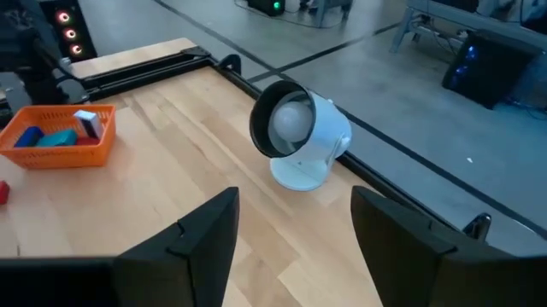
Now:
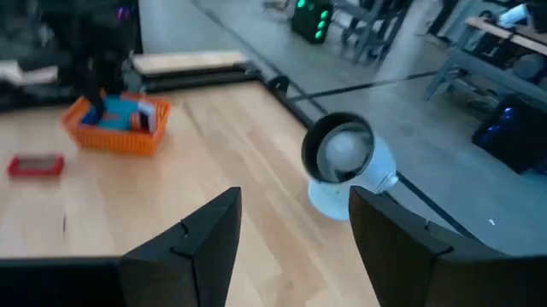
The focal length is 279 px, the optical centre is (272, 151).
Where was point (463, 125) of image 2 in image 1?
[432, 71]
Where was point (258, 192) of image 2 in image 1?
[220, 178]
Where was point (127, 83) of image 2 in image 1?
[67, 93]
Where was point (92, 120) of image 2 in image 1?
[31, 139]
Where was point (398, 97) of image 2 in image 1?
[366, 55]
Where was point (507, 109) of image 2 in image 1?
[470, 48]
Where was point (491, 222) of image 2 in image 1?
[469, 160]
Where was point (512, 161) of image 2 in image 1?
[482, 98]
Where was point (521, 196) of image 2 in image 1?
[494, 130]
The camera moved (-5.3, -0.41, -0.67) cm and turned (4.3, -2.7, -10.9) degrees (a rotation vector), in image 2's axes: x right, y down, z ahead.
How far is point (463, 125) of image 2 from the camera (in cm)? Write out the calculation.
Same point in image 1: (432, 71)
Lens distortion: small
Without the rotation = (432, 71) rotated by (-4.3, 2.7, 10.9) degrees = (458, 124)
Disparity in x = 458 − 463 = -5 px, too small to triangulate
Depth ≈ 269.2 cm
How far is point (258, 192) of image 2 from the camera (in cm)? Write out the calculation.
Same point in image 1: (220, 178)
Lens distortion: small
Without the rotation = (220, 178) rotated by (-4.3, 2.7, 10.9) degrees = (227, 190)
Disparity in x = 227 − 258 = -31 px
Pixels from centre = 227 − 272 = -45 px
Depth = (focal length × move right − pixels from centre × move ahead) ÷ disparity = (279 × (-5.3) − (-45) × (-0.67)) ÷ (-31) = (-1478.7 − 30.15) ÷ (-31) = -1508.85 ÷ (-31) = 48.7 cm
